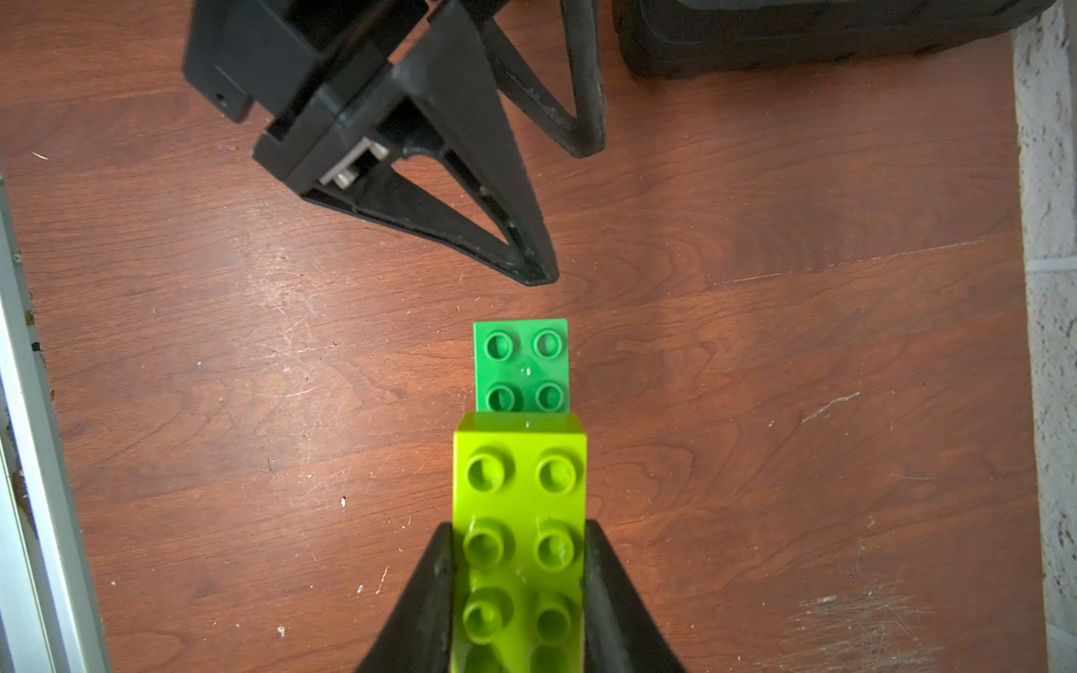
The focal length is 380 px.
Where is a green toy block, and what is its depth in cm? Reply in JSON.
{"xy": [518, 454], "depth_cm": 8.6}
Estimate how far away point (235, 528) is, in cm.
24.6
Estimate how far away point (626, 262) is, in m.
0.264
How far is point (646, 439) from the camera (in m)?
0.275
